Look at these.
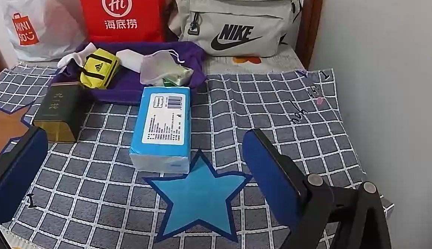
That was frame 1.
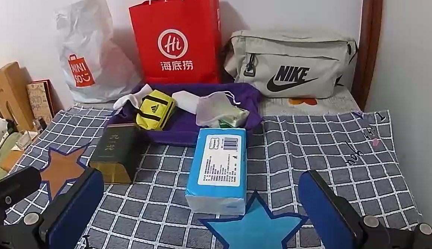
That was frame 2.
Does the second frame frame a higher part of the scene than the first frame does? yes
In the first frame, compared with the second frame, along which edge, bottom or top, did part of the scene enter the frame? bottom
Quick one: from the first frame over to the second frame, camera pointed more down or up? up
